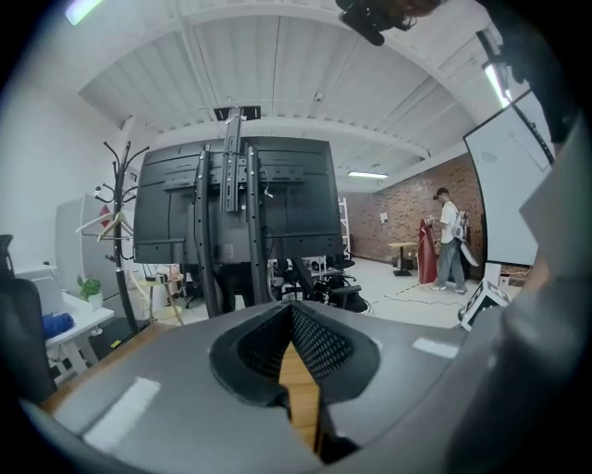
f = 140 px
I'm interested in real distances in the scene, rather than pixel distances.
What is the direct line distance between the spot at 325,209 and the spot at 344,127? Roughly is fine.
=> 225 centimeters
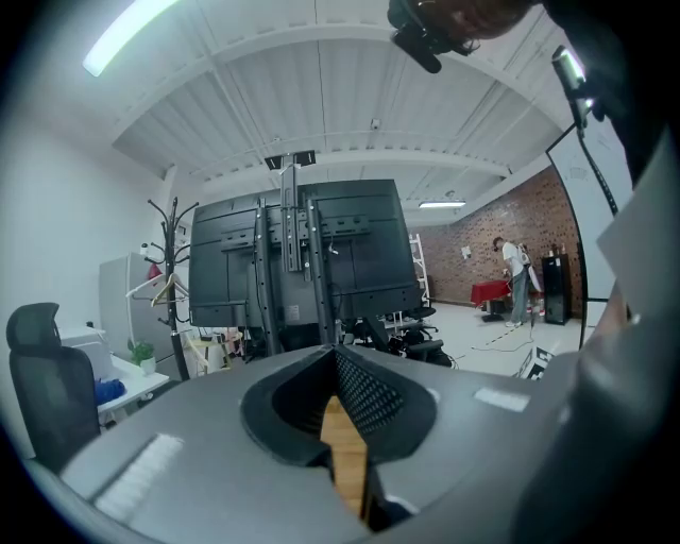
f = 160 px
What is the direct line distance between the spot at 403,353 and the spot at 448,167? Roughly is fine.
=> 284 centimeters
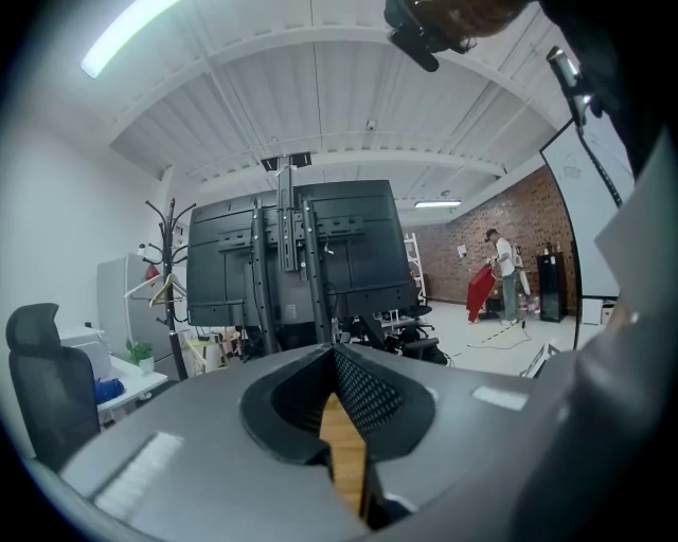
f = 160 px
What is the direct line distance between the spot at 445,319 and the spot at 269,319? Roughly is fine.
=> 381 centimeters
